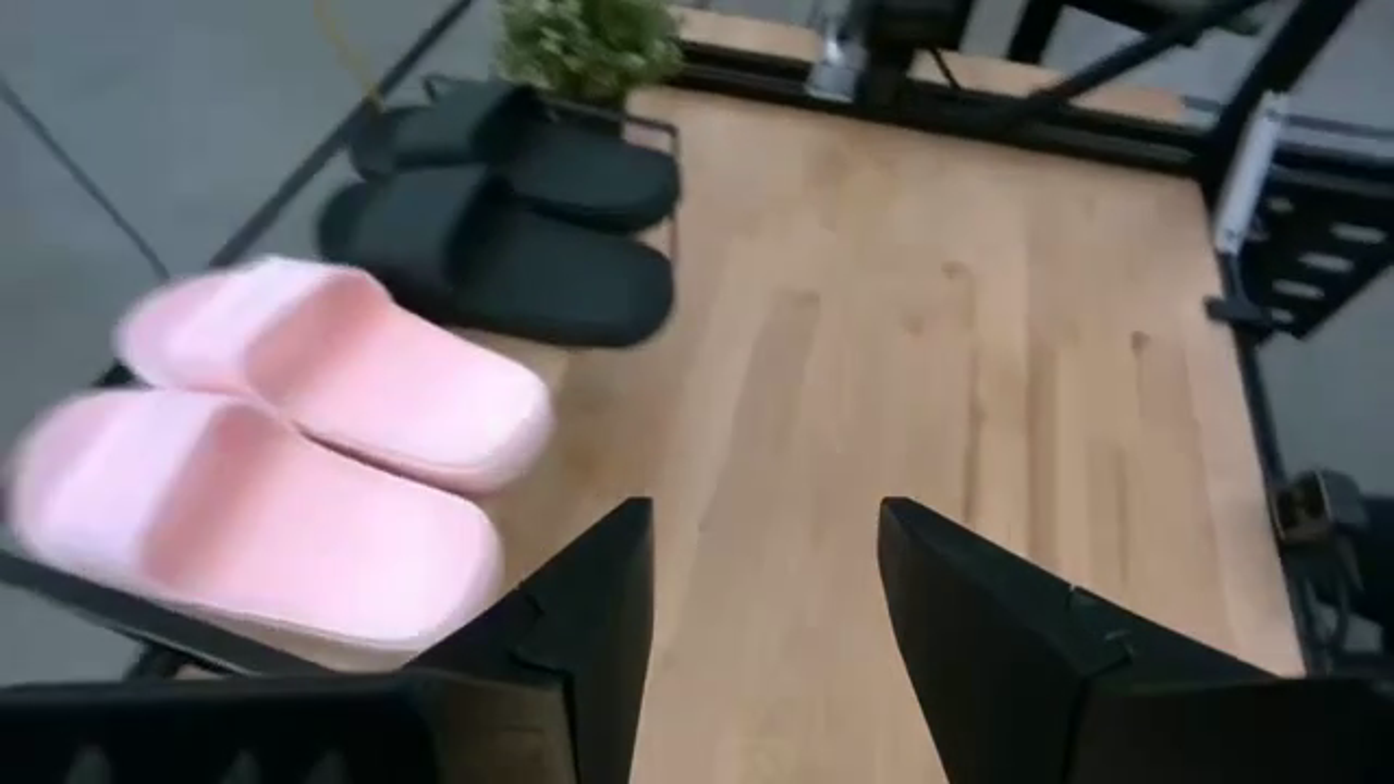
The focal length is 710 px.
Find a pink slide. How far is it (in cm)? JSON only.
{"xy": [288, 334], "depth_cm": 36.5}
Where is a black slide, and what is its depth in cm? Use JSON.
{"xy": [502, 271], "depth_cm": 42.6}
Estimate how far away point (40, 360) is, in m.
1.599
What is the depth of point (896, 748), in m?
0.443
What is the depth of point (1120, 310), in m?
0.666
